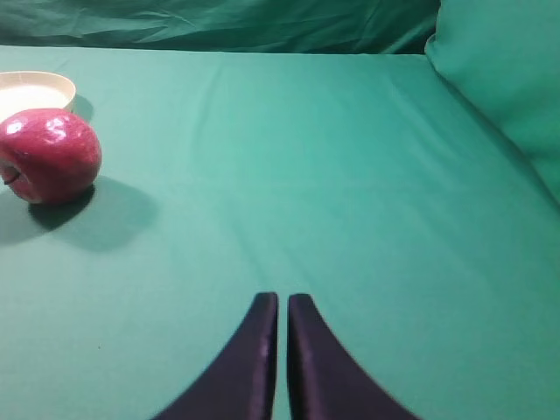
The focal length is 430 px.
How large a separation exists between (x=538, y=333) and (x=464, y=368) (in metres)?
0.061

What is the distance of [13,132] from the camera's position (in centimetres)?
30.7

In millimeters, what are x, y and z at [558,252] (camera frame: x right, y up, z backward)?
(217, -38, -337)

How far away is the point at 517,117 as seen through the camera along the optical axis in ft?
1.388

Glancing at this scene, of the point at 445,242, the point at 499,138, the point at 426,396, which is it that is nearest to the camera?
the point at 426,396

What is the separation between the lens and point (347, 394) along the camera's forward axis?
0.072 meters

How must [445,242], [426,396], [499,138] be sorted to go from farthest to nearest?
[499,138] > [445,242] > [426,396]

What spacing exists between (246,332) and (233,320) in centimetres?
19.4

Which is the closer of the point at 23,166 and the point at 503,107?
the point at 23,166

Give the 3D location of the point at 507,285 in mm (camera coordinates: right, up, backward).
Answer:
(163, -59, -310)

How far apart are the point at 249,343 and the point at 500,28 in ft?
1.548

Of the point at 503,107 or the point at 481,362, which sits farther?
the point at 503,107

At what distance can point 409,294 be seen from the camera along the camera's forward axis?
302mm

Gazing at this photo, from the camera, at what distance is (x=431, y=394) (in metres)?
0.244

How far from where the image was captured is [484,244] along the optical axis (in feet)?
1.128

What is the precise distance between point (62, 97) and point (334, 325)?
0.378m

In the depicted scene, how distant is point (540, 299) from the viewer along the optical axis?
30.0 cm

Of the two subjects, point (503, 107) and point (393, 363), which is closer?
point (393, 363)

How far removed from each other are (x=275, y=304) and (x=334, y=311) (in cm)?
19.4

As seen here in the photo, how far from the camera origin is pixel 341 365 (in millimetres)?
82

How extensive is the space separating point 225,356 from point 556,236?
1.169 feet

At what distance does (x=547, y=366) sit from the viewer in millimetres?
259

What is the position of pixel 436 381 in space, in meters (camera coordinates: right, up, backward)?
(0.090, -0.103, -0.250)
